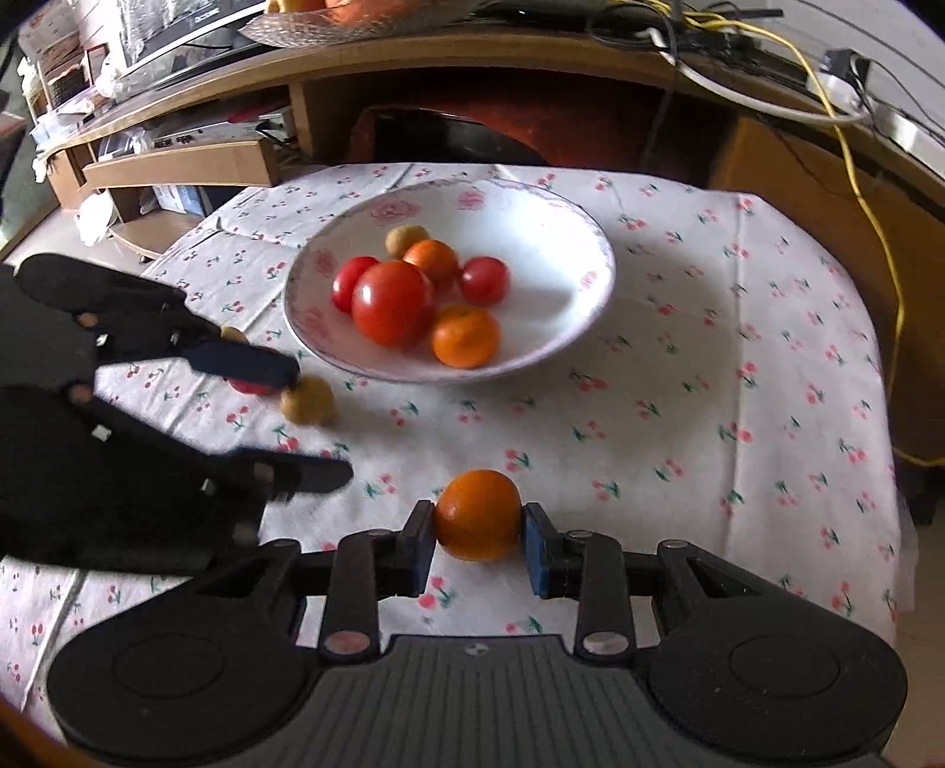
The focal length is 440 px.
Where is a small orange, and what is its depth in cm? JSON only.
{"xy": [478, 514], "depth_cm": 13.2}
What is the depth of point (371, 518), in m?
0.18
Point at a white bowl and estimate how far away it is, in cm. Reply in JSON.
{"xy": [591, 308], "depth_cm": 20.0}
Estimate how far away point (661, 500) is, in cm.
17.5
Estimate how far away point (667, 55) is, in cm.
20.7
